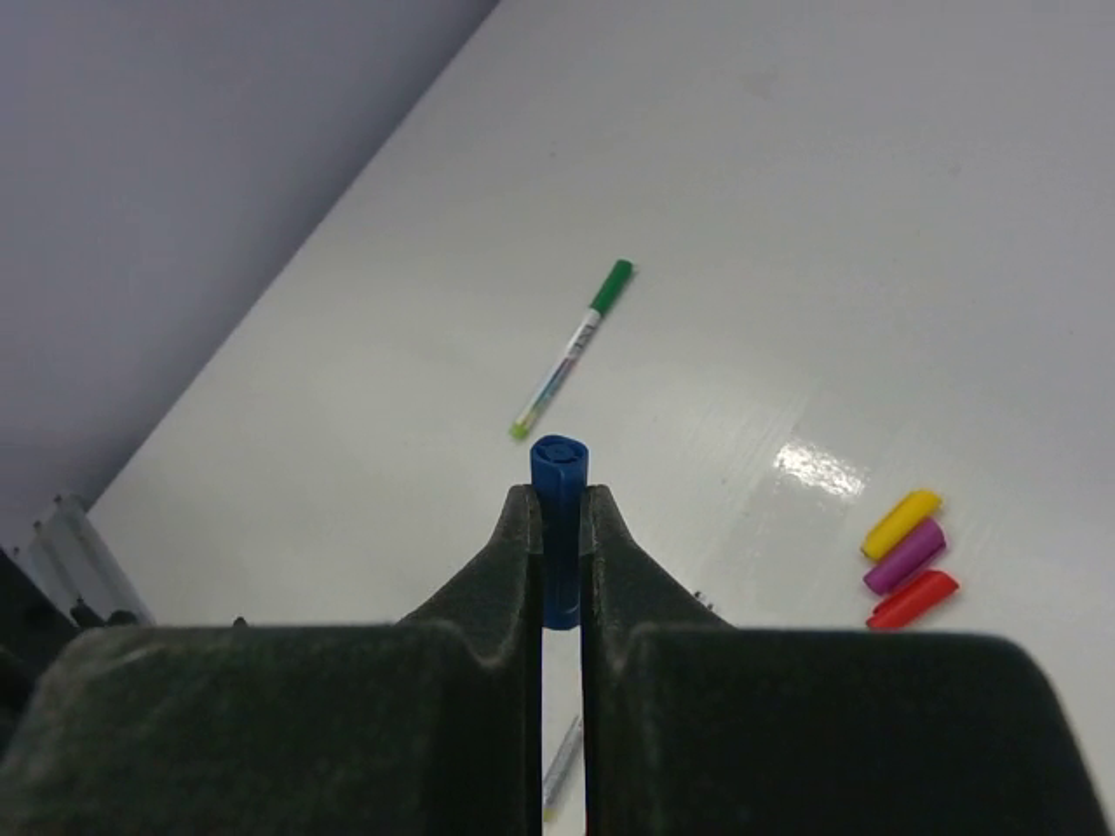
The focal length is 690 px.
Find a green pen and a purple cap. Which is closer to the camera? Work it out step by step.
Green pen: at (621, 274), depth ≈ 46.5 cm
Purple cap: at (924, 544), depth ≈ 30.7 cm
Compare the depths: 30.7 < 46.5
Closer to the camera: purple cap
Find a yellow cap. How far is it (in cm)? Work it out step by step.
Location: (919, 504)
Edges: (864, 554), (931, 493)
Apparent size = √((931 - 864)² + (554 - 493)²) = 91 px
Physical size ≈ 4.2 cm
Depth = focal length × physical size / apparent size = 690 × 4.2 / 91 = 31.8 cm
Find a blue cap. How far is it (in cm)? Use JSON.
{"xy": [560, 460], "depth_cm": 13.9}
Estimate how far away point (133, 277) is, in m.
0.618
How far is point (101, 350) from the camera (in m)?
0.623
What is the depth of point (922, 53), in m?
0.448
